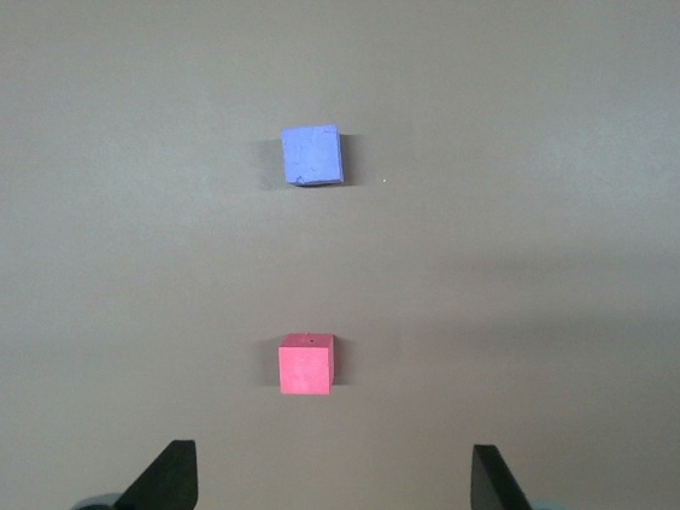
If the gripper needs to reach the purple cube at pixel (310, 156), does it go right or left from the camera's viewpoint?
left

To close the sideways distance to the pinkish-red cube at pixel (306, 365), should the arm shift right or left as seen by the wrist camera?
left

